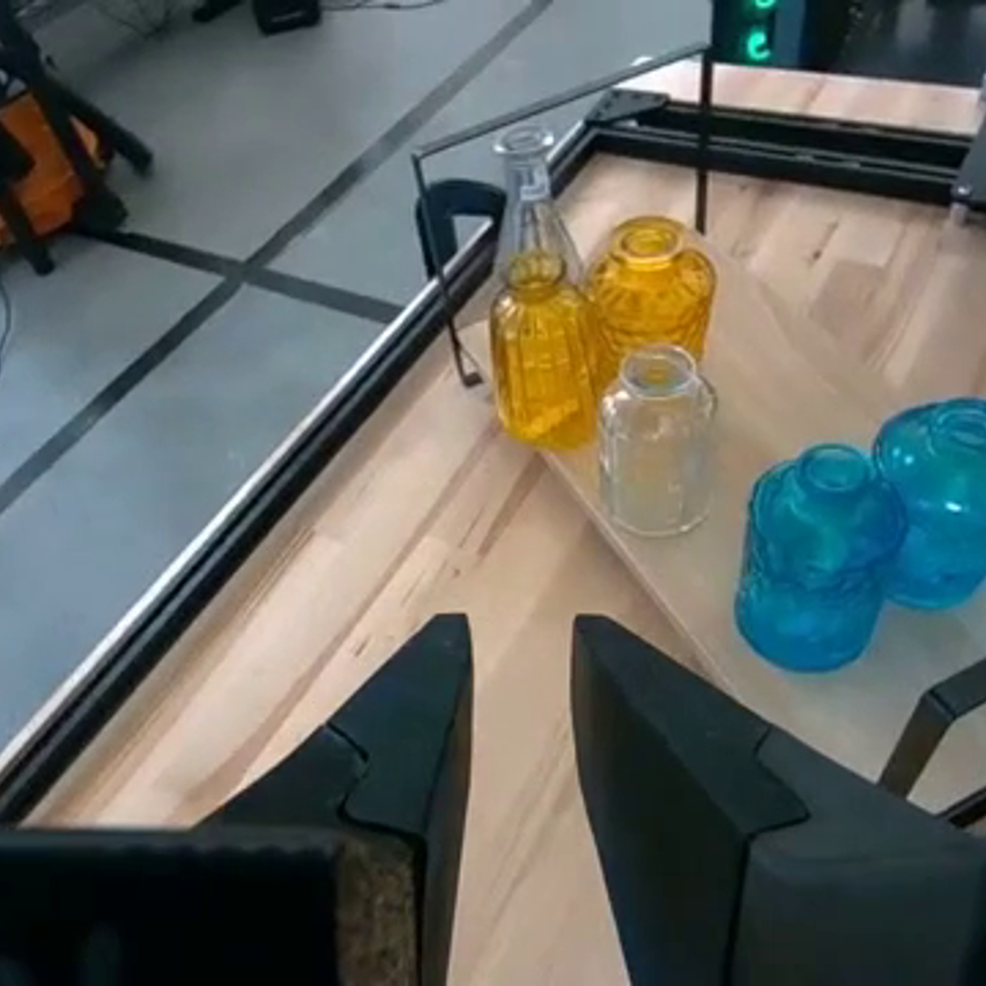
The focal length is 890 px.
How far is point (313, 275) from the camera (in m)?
2.252
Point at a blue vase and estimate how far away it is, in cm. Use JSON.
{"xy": [965, 464], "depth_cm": 36.1}
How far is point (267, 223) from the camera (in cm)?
245.8
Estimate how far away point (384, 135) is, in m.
2.674
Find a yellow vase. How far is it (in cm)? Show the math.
Position in the image: (653, 277)
Endpoints: (590, 294), (713, 285)
Apparent size = √((713 - 590)² + (294 - 285)²) = 123 px
Actual size ≈ 6.7 cm
Distance from the camera = focal length · actual size / apparent size = 890 · 6.7 / 123 = 48.5 cm
